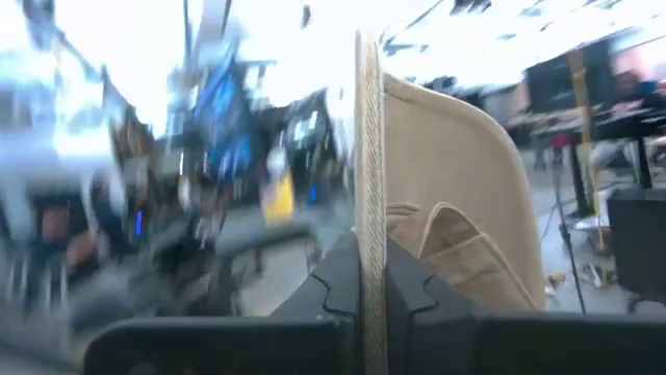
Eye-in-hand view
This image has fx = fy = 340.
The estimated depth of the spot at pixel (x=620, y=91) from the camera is 2.53 meters.
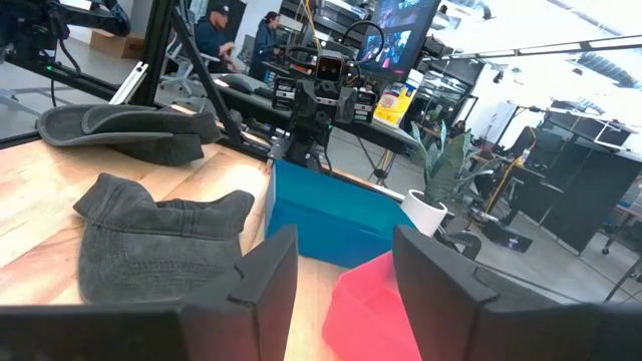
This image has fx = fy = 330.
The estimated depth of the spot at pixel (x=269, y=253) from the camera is 0.08 meters.
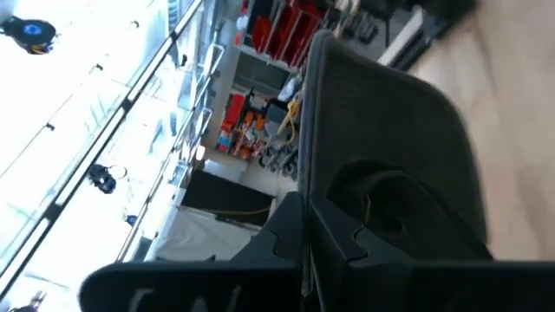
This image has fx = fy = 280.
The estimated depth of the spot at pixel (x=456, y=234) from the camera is 0.15 meters.
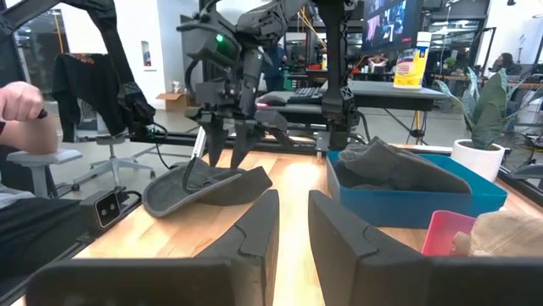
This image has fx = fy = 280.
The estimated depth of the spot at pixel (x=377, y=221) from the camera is 0.44 meters.
